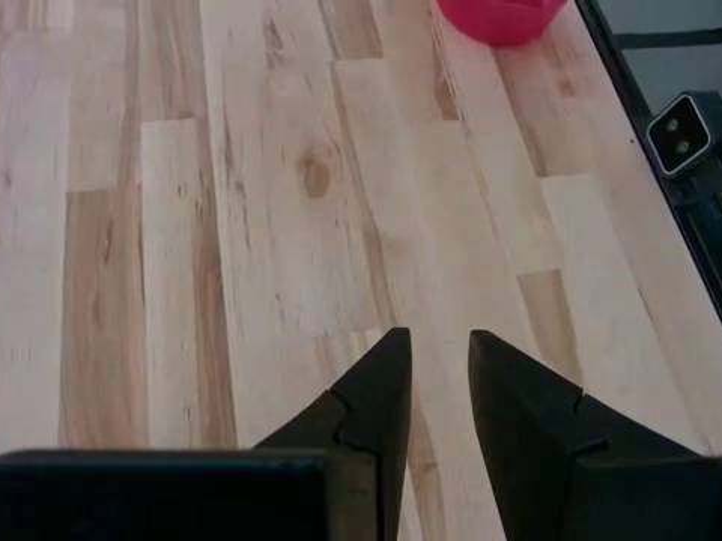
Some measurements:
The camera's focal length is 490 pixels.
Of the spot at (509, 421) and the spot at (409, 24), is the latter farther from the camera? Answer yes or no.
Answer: Yes.
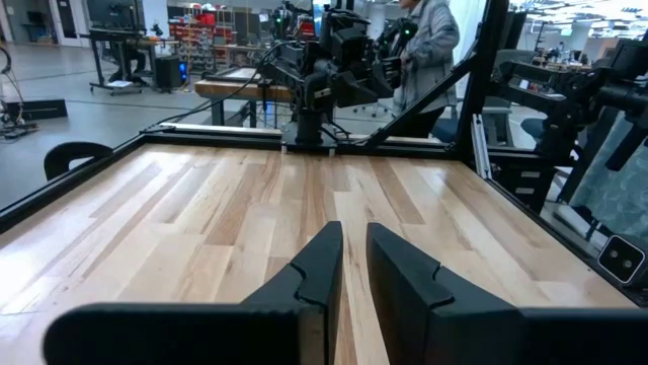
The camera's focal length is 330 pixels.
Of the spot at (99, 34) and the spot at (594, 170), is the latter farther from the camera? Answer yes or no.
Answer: No.
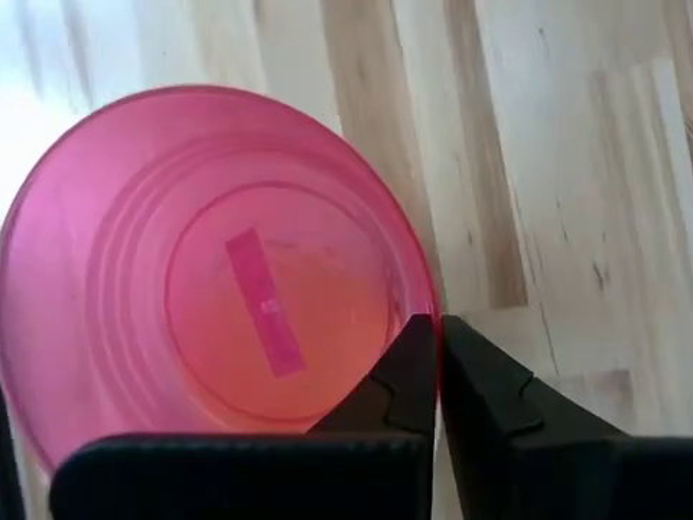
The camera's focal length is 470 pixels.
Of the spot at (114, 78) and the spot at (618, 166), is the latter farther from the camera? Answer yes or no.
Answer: No.
